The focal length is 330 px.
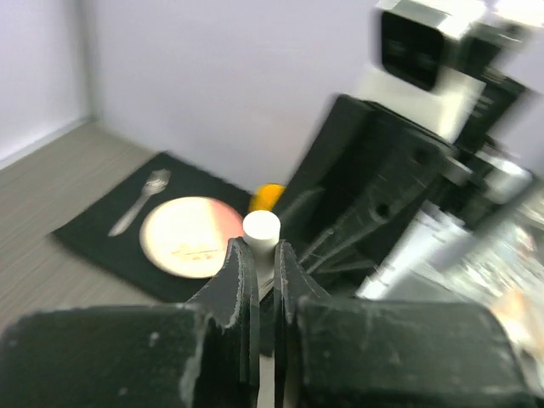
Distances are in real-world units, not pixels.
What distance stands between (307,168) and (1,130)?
826 mm

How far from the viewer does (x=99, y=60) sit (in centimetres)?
78.3

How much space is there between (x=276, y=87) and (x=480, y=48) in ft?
1.90

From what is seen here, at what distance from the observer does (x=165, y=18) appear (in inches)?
26.44

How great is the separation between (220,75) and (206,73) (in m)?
0.04

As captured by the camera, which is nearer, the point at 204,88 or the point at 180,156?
the point at 204,88

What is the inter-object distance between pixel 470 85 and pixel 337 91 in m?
0.51

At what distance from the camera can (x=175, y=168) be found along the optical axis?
816 mm

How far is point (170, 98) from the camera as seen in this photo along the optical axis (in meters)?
0.79

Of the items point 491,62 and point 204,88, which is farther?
point 204,88

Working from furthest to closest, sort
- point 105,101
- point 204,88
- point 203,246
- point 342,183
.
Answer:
point 105,101 > point 204,88 > point 203,246 > point 342,183

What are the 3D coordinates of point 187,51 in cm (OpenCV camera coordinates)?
(-18.1, -32.6, 70.1)

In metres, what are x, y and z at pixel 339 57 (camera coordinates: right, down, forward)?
(0.124, -0.275, 0.616)

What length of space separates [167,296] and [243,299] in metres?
0.55

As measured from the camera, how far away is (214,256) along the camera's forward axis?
663 millimetres

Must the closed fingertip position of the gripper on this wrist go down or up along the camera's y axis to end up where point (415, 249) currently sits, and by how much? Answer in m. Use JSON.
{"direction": "down", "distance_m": 0.049}

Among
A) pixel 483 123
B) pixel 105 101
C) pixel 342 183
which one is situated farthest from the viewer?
pixel 105 101

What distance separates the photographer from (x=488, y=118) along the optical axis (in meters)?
0.21

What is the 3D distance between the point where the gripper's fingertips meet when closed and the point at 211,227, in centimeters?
57.9

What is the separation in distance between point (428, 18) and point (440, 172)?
0.224 ft

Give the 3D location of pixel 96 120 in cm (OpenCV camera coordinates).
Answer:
(-47.3, -22.9, 88.7)

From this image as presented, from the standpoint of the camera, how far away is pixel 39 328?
0.106 ft

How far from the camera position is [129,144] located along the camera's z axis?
33.42 inches

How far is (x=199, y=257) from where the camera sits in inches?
25.72

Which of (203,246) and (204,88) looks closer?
(203,246)

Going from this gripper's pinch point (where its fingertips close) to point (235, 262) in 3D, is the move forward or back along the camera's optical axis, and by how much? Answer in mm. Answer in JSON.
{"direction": "back", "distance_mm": 40}

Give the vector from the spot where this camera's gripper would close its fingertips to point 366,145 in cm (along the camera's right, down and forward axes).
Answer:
(5.4, -5.0, 2.9)
